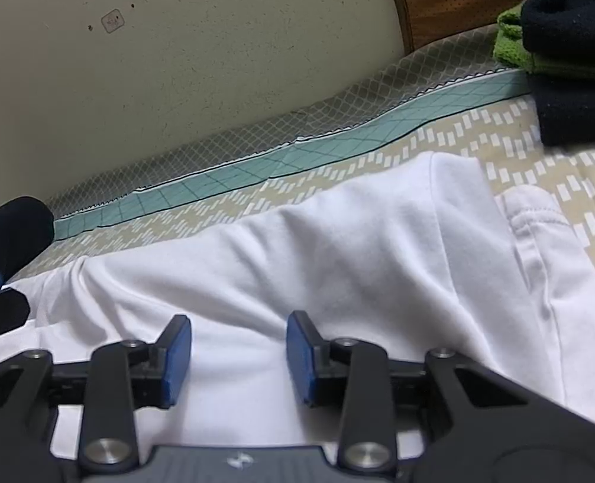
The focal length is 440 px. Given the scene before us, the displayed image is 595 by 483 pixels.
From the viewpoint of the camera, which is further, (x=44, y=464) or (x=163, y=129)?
(x=163, y=129)

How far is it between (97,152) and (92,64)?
12.6cm

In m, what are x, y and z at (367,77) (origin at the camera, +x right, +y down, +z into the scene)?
(0.077, -0.172, 0.442)

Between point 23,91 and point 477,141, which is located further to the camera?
point 23,91

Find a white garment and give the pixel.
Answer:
(365, 255)

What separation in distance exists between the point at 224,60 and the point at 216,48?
17 millimetres

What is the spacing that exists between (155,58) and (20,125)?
0.886 feet

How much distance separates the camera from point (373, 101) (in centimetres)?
45.3

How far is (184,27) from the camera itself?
0.450 m

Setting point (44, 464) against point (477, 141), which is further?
point (477, 141)

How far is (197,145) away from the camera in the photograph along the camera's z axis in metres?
0.526

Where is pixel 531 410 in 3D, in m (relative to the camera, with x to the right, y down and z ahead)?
(0.042, 0.029, 0.066)

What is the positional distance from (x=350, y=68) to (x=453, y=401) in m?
0.426

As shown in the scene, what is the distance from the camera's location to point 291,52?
445mm

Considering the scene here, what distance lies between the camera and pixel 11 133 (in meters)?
0.573

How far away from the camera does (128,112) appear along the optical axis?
1.701 feet

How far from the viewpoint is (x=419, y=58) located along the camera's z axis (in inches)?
16.24

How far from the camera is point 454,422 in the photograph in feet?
0.215
